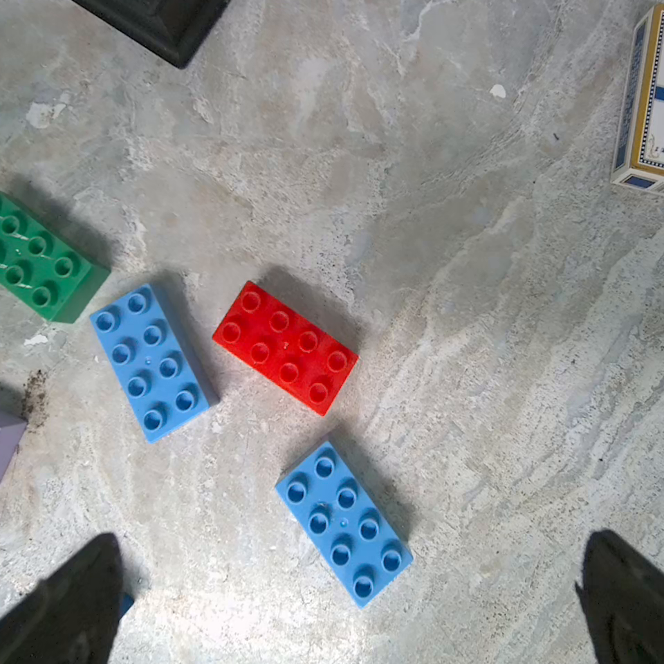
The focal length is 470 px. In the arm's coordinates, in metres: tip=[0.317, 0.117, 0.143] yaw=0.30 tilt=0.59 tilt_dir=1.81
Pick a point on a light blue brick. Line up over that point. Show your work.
Light blue brick: pixel (321, 493)
Spot straight below the gripper: (337, 436)
Gap right in the picture ≈ -0.007 m
Gap up in the picture ≈ -0.020 m
Picture right, in the arm's axes = (cos(yaw), sin(yaw)) = (cos(0.30), sin(0.30)) = (0.955, 0.296)
Picture up, in the arm's axes = (-sin(yaw), cos(yaw)) = (-0.296, 0.955)
Move = gap right × picture right + gap up × picture up = -0.007 × (0.955, 0.296) + (-0.020) × (-0.296, 0.955) = (-0.001, -0.021) m
Target = tip + move = (0.317, 0.117) + (-0.001, -0.021) = (0.316, 0.096) m
Length of the move = √((-0.001)² + (-0.021)²) = 0.021 m
Lined up before moving (within 0.02 m)? 0.021 ≥ 0.02, so no
